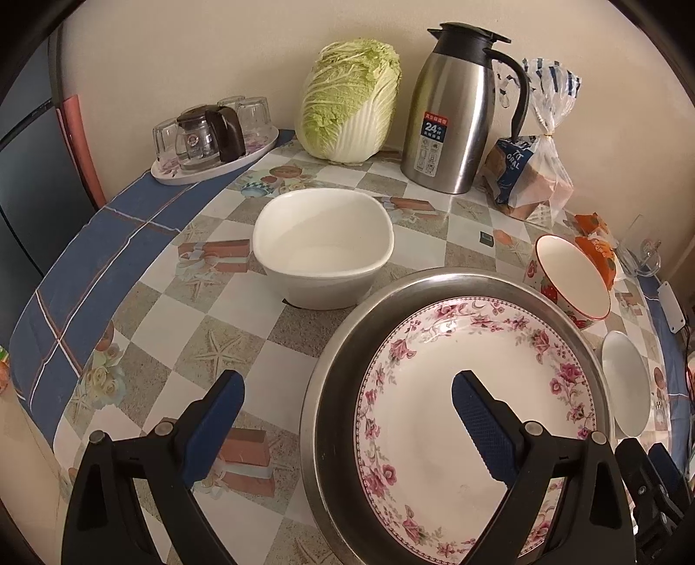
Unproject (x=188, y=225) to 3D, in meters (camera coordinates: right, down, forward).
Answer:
(-0.205, -0.096, 0.294)

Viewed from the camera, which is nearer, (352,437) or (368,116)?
(352,437)

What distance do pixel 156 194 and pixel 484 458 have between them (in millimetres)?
524

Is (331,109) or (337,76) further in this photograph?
(331,109)

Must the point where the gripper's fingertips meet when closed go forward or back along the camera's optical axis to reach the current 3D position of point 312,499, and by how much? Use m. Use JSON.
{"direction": "back", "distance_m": 0.033}

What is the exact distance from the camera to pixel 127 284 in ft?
0.770

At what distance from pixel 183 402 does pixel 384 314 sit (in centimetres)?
16.9

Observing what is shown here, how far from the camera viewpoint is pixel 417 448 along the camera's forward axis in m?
0.141

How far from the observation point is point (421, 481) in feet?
0.417

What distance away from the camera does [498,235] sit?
0.312 m

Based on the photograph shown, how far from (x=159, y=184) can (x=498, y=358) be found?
558 mm

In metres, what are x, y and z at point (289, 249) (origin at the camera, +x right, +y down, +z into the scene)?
(-0.057, -0.049, 0.260)

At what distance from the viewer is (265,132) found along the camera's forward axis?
0.445 m

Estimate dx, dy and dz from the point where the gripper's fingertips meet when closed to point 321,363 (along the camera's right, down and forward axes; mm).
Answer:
(-13, 0, 10)

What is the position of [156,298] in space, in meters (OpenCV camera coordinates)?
(-0.198, -0.001, 0.226)

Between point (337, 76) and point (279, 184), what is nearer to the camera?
point (337, 76)

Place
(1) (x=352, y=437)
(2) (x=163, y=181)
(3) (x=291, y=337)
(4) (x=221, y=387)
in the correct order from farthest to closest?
1. (2) (x=163, y=181)
2. (3) (x=291, y=337)
3. (1) (x=352, y=437)
4. (4) (x=221, y=387)

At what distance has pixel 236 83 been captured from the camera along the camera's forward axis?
1.375 ft

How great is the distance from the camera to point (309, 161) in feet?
1.321

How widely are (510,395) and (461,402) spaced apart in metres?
0.099

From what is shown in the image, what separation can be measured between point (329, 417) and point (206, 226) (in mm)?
279

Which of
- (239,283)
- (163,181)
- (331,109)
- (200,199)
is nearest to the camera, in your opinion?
(239,283)

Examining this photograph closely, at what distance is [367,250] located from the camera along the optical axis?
10.13 inches

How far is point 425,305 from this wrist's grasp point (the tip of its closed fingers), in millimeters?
74

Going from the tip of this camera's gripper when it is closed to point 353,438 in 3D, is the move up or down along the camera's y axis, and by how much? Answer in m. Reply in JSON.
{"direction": "down", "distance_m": 0.035}

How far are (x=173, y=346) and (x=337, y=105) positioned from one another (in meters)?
0.346

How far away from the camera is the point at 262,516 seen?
0.424 ft
